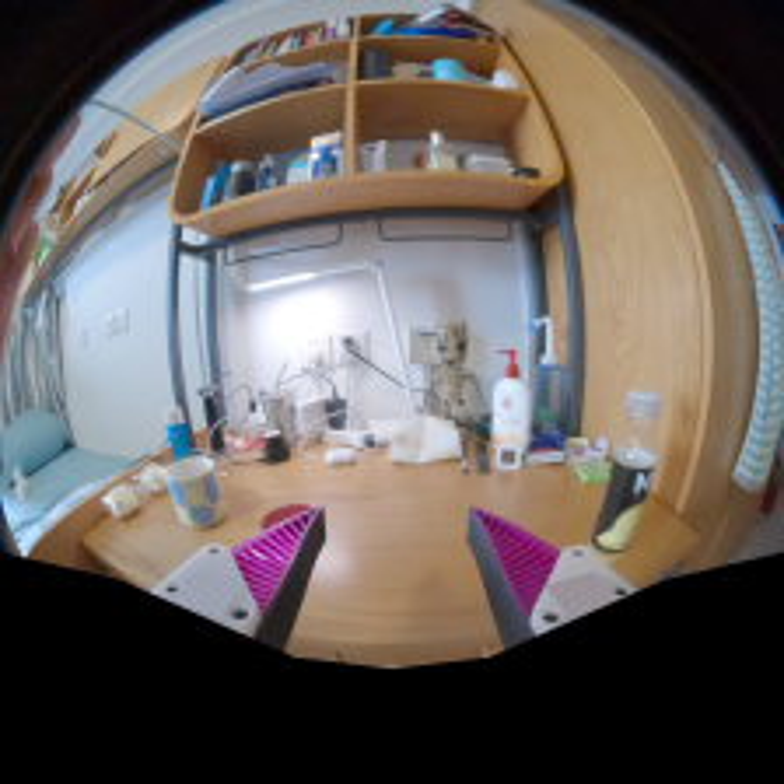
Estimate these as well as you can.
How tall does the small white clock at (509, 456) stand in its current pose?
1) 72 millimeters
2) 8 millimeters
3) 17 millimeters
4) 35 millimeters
4
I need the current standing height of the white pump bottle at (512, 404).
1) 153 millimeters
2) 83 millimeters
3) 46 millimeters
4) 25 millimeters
1
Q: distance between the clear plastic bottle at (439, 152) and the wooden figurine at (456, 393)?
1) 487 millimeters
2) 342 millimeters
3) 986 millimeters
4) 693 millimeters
1
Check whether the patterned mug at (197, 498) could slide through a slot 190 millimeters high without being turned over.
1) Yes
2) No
1
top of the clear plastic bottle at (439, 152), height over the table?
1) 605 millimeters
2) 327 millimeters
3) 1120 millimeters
1
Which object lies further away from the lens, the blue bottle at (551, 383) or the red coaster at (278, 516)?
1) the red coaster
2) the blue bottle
2
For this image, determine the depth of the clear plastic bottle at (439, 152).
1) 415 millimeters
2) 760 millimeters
1
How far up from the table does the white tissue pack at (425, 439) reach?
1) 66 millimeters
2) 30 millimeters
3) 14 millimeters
1
